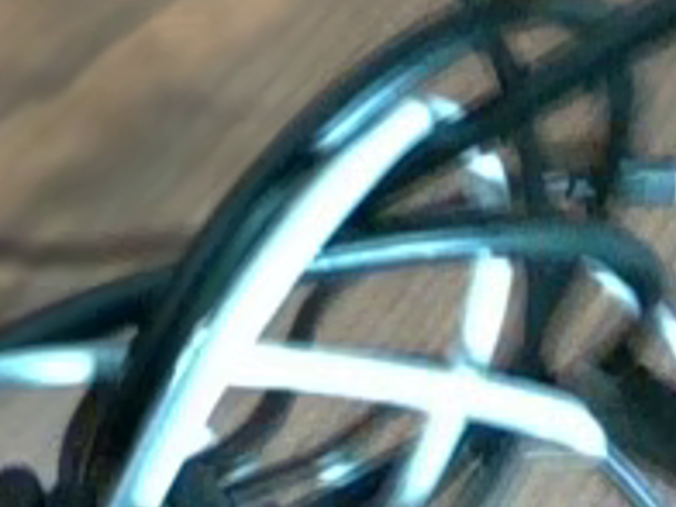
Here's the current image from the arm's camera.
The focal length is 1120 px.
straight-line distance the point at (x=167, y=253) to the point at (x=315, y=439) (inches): 1.8
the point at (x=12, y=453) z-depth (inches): 7.6
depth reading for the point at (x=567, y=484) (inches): 10.1
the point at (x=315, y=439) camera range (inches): 8.7
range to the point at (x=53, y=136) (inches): 8.2
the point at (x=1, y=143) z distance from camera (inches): 7.9
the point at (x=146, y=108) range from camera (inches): 8.6
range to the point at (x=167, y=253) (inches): 8.5
